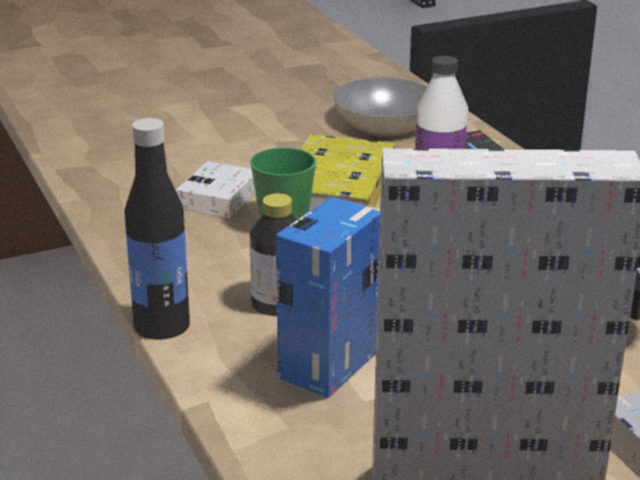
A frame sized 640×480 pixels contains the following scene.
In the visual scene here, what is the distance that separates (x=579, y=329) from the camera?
945 mm

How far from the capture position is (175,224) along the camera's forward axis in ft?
3.956

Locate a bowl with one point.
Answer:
(380, 104)

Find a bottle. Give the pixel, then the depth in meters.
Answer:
(155,240), 1.202 meters

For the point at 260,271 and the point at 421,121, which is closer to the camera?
the point at 260,271

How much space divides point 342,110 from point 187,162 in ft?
0.759

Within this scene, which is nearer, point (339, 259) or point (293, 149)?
point (339, 259)

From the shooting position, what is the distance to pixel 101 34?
6.905 feet

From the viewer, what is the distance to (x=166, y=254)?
1213 mm

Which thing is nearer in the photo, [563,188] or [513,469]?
[563,188]

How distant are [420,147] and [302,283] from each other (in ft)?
1.312

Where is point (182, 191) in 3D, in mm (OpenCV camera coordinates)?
(-172, -61, 1506)

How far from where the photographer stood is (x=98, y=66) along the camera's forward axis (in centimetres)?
196.6

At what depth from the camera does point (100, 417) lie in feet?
7.101

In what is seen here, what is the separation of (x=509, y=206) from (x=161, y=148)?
41.6 cm

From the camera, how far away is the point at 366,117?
166.8 centimetres

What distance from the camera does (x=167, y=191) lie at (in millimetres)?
1195

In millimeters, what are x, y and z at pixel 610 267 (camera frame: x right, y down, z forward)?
(221, 21, 918)

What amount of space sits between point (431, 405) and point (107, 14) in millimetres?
1420
